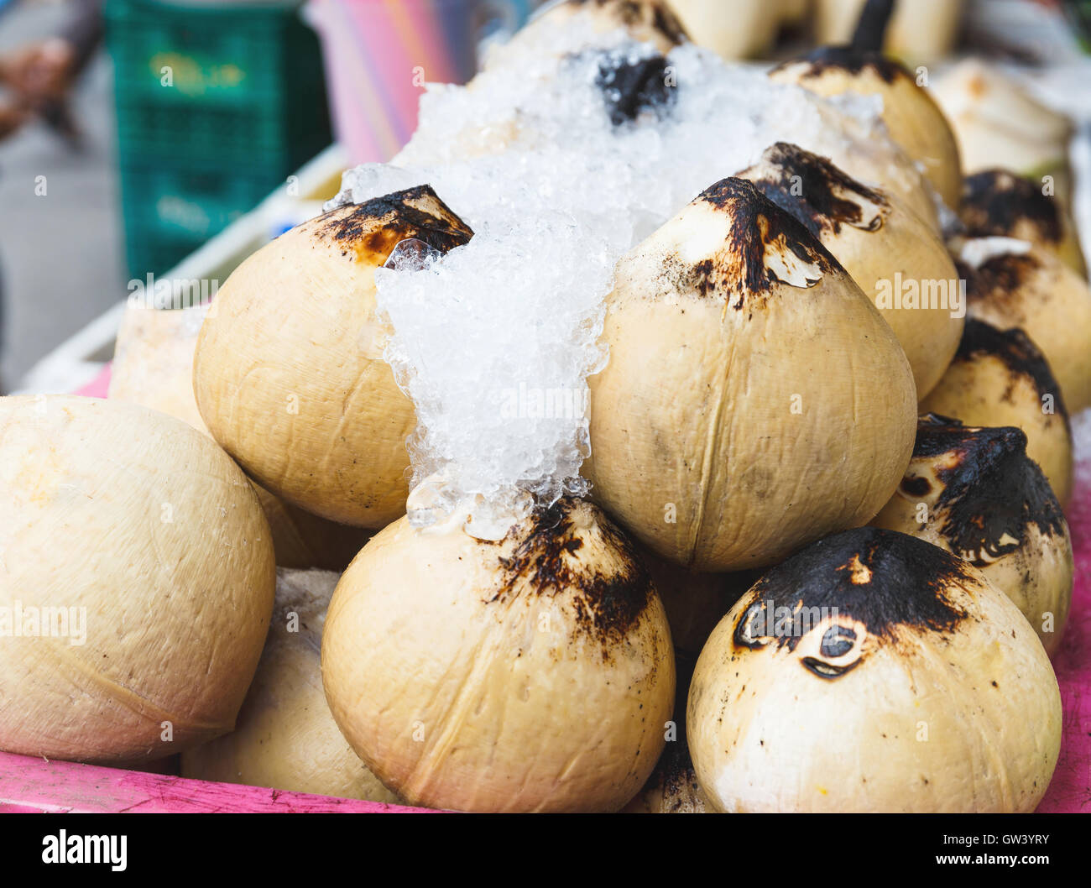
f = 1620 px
How wide is the young coconut at (x=745, y=389), so I know how far to open the claw in cm? 12.5 centimeters
